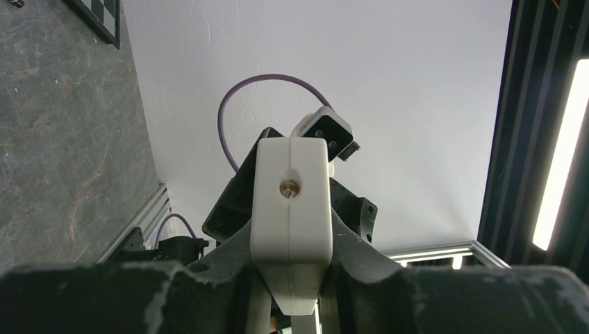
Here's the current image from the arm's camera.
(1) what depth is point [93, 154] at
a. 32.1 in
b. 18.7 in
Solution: b. 18.7 in
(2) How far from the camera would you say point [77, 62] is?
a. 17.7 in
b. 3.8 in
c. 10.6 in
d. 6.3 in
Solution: a. 17.7 in
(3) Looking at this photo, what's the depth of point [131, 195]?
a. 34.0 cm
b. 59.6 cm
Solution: b. 59.6 cm
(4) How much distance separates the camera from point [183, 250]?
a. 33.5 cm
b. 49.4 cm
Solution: b. 49.4 cm
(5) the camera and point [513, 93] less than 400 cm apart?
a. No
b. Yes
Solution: b. Yes
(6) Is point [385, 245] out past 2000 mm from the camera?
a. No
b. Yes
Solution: a. No
